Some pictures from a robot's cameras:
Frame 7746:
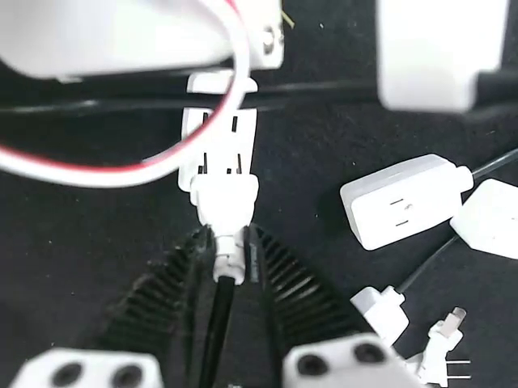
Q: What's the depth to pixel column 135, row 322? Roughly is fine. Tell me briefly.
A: Depth: 0.09m.
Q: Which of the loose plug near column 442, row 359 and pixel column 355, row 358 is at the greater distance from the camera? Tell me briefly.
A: Farther: the loose plug near column 442, row 359
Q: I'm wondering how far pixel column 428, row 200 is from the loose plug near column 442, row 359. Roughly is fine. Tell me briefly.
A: approx 0.12m
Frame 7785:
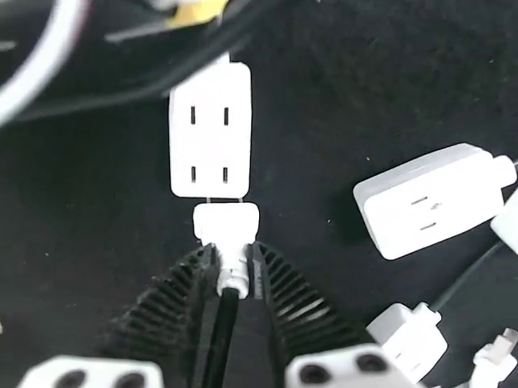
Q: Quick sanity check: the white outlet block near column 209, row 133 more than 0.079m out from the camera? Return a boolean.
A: true
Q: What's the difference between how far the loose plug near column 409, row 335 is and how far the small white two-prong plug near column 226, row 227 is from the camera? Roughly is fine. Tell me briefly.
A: Just about 0.04m.
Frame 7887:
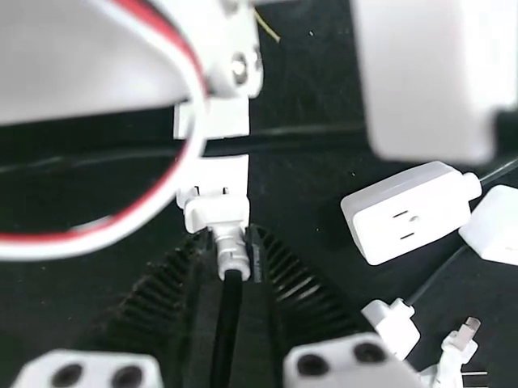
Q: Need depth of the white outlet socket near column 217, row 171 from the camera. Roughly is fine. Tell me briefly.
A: I'd say 0.14m.
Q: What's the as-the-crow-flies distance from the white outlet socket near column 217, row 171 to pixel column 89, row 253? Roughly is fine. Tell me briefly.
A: That's roughly 0.09m.
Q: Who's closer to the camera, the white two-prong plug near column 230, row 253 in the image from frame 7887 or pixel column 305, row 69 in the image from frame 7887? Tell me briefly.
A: The white two-prong plug near column 230, row 253 in the image from frame 7887 is nearer.
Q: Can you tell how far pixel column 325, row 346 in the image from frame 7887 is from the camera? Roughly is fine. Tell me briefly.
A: Looks like 0.08m.
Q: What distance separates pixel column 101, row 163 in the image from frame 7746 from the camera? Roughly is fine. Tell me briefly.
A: Somewhere near 0.17m.
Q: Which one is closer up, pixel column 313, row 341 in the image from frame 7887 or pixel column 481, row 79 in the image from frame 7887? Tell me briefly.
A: The closer one is pixel column 313, row 341 in the image from frame 7887.
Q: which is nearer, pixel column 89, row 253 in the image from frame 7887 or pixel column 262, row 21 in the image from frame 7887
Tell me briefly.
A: pixel column 262, row 21 in the image from frame 7887
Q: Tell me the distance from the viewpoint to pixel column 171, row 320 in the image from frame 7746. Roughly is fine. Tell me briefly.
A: Roughly 0.09m.
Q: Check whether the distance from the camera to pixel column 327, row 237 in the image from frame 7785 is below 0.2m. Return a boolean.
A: true
